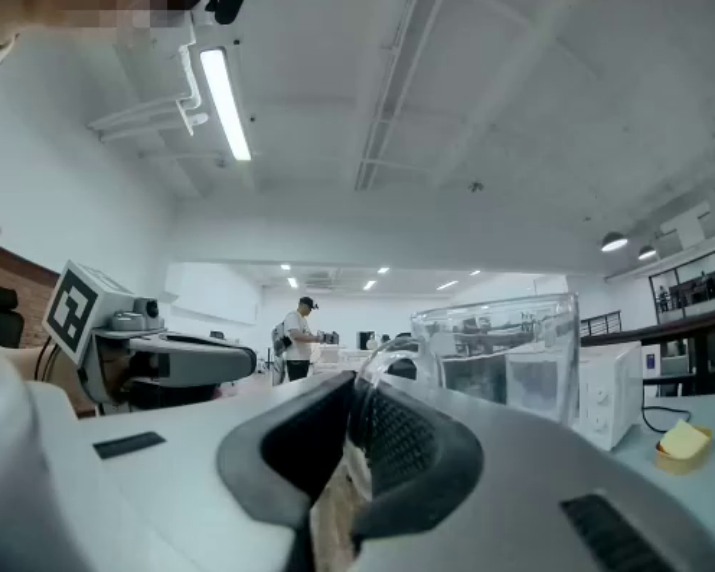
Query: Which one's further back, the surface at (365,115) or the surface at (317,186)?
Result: surface at (317,186)
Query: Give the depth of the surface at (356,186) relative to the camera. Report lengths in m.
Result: 3.11
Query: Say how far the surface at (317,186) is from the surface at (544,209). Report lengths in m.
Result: 4.65
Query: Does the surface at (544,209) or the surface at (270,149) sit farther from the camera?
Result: surface at (544,209)
